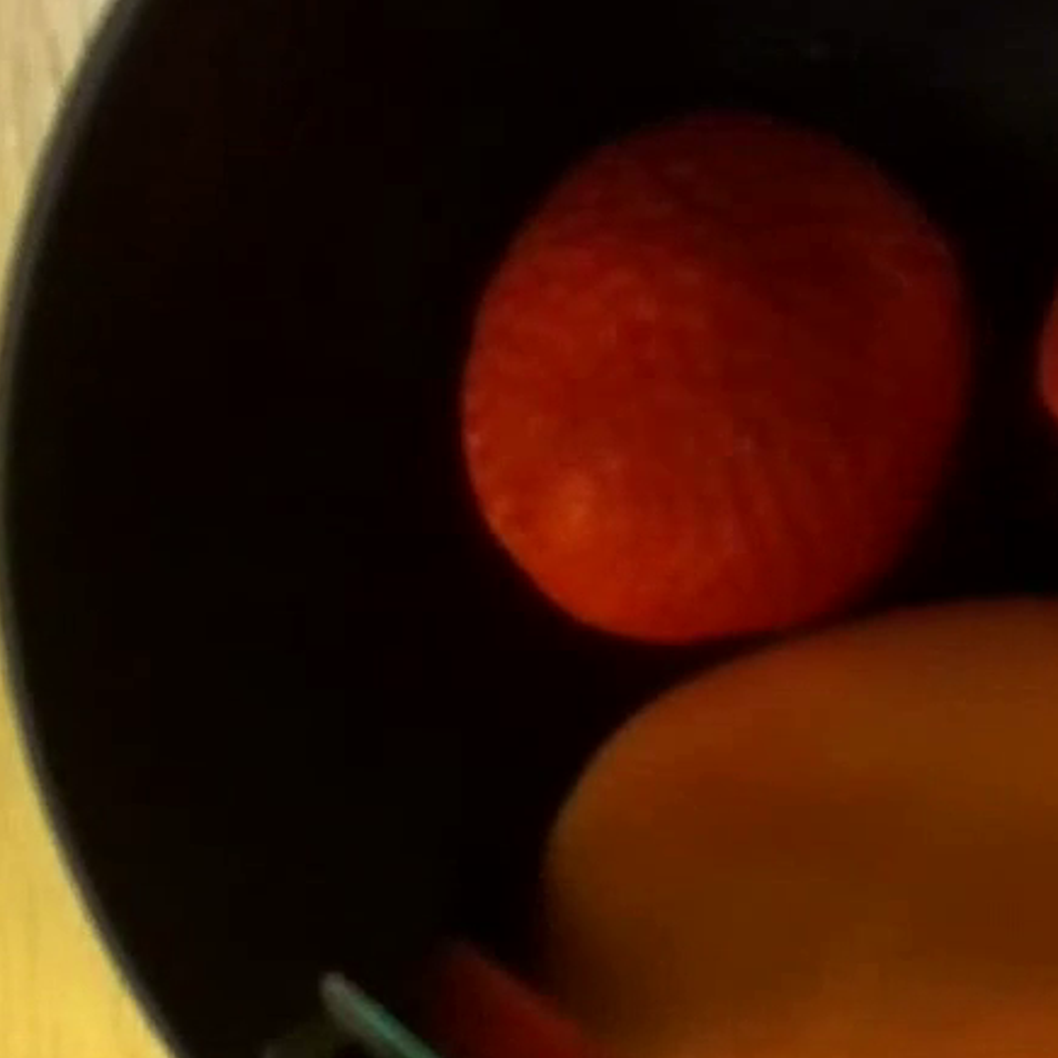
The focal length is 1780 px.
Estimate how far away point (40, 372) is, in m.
0.12
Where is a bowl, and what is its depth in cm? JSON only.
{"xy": [205, 522], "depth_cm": 14.7}
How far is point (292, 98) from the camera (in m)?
0.14
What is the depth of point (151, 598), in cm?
14.3
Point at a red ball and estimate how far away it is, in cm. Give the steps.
Location: (717, 377)
Endpoints: (664, 643), (769, 119)
Span in the image = sqrt((769 - 664)^2 + (643 - 119)^2) = 534 px
Real span ≈ 4.5 cm
Depth = focal length * real span / span in the image = 1780 * 4.5 / 534 = 15.0 cm
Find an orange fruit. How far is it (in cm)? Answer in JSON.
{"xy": [979, 889], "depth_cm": 13.4}
